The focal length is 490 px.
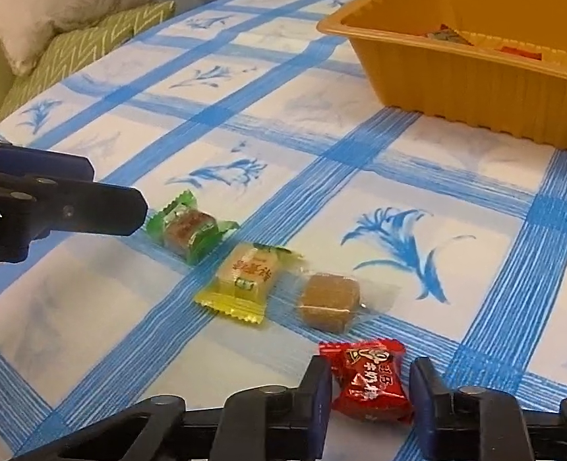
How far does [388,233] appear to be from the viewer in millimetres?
224

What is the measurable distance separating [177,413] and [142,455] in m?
0.016

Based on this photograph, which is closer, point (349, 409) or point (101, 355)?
point (349, 409)

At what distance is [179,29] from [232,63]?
15.3 cm

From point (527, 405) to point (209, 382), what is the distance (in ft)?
0.373

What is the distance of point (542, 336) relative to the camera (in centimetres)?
16.6

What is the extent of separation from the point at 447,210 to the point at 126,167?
19.8cm

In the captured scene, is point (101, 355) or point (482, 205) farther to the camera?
point (482, 205)

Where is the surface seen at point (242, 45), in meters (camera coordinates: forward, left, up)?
(0.448, 0.044, 0.175)

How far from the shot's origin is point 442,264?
0.204 meters

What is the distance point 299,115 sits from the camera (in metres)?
0.324

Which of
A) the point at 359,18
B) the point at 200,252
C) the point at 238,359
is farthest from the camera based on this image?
the point at 359,18

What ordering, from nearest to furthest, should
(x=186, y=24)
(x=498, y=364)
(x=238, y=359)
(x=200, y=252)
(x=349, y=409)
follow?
(x=349, y=409) → (x=498, y=364) → (x=238, y=359) → (x=200, y=252) → (x=186, y=24)

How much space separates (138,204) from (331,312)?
0.277ft

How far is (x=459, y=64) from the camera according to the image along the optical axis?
0.252 m

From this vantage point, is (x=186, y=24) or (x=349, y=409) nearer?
(x=349, y=409)

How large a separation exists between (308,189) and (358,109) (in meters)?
0.092

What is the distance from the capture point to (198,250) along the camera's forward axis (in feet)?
0.726

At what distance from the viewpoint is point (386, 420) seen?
14.2cm

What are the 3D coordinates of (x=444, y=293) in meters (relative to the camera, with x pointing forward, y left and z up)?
(0.191, -0.065, -0.026)

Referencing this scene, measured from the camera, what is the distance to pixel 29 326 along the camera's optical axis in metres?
0.209

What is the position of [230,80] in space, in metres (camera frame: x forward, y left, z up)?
(0.389, 0.046, 0.122)

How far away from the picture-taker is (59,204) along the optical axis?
15.4cm
